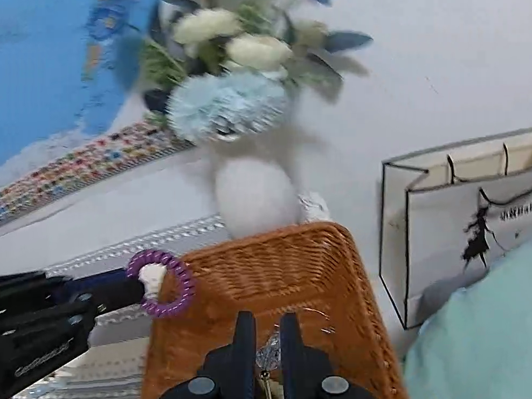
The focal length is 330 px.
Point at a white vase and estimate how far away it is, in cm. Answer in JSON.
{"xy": [256, 195], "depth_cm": 35.2}
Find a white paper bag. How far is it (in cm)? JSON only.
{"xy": [457, 205], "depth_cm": 39.3}
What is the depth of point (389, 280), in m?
0.553
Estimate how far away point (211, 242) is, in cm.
45.5
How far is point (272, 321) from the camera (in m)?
0.317
